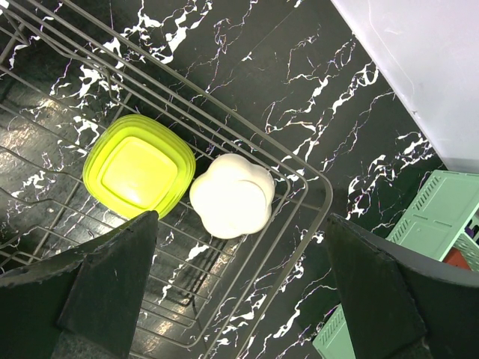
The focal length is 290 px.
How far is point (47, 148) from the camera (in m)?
0.31
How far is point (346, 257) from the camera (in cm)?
12.0
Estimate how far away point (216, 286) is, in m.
0.38
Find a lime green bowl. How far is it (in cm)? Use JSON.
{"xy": [138, 170], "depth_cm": 26.8}
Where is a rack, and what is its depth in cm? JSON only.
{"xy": [187, 101], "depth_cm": 33.9}
